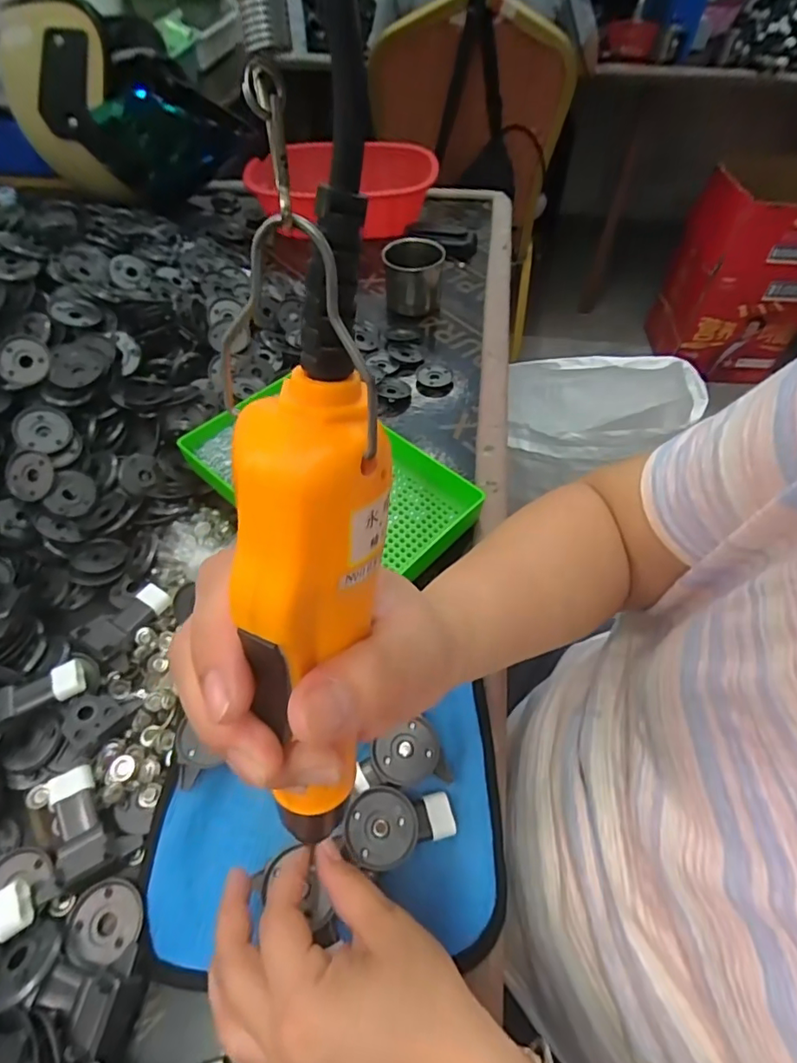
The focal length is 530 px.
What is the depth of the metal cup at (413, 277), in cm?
66.2
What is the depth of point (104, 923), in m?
0.298
